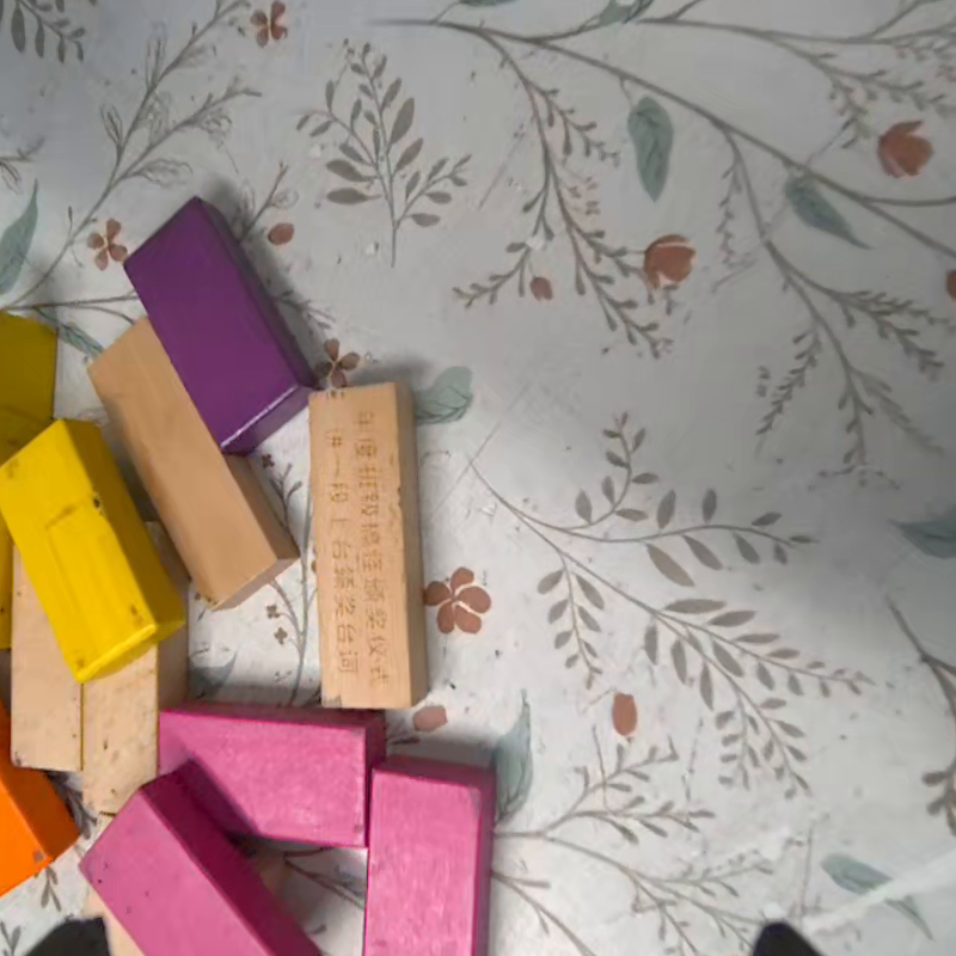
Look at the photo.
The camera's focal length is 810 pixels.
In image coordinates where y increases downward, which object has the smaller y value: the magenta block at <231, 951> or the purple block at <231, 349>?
the purple block
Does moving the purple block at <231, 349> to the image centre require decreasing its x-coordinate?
no
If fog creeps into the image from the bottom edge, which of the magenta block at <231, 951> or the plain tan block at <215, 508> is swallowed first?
the magenta block
